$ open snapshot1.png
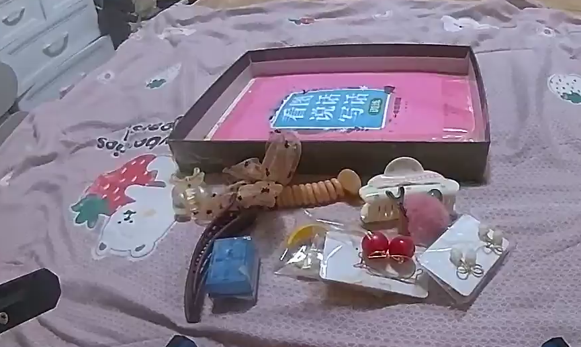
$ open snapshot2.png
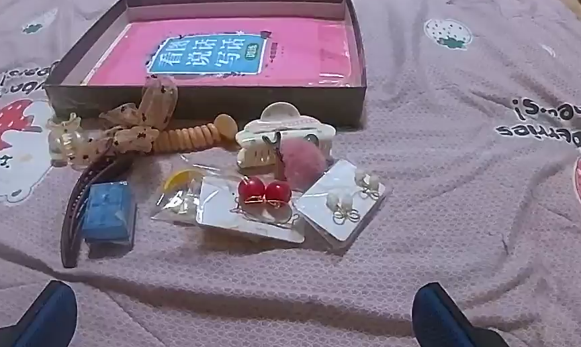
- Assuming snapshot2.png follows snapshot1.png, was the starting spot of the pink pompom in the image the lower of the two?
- yes
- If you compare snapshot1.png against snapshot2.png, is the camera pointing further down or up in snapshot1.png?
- up
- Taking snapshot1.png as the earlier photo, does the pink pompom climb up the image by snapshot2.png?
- yes
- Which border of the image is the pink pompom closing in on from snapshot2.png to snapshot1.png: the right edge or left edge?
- right edge
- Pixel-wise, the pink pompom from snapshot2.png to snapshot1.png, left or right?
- right
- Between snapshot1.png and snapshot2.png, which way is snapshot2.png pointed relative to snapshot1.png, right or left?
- right
